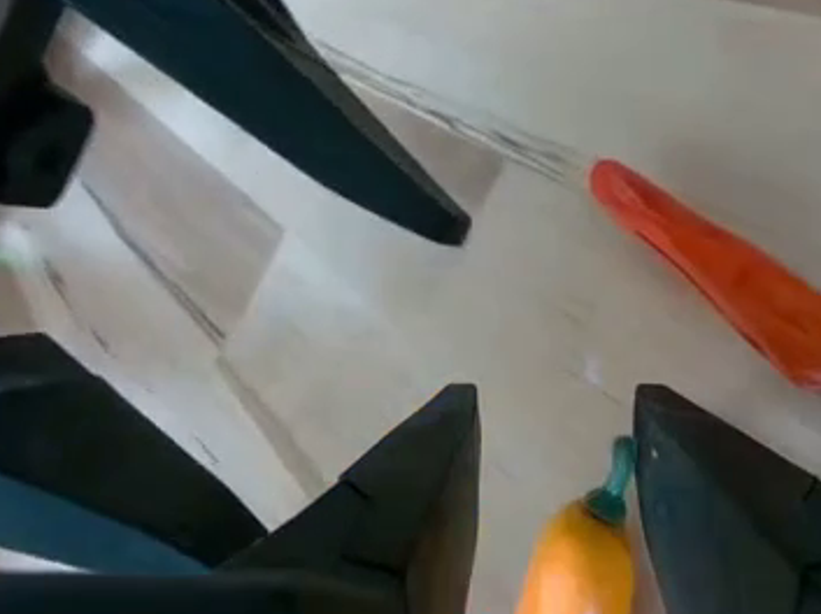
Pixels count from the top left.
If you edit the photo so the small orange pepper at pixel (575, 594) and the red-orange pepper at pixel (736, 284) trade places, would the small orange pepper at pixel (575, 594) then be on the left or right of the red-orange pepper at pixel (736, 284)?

right

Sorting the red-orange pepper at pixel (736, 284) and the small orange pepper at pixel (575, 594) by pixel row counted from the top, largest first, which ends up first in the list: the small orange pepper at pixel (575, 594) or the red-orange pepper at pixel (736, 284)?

the small orange pepper

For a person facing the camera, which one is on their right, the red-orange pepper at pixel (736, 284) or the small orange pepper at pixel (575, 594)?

the small orange pepper

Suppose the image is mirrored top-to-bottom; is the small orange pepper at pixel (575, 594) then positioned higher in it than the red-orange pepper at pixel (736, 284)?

yes

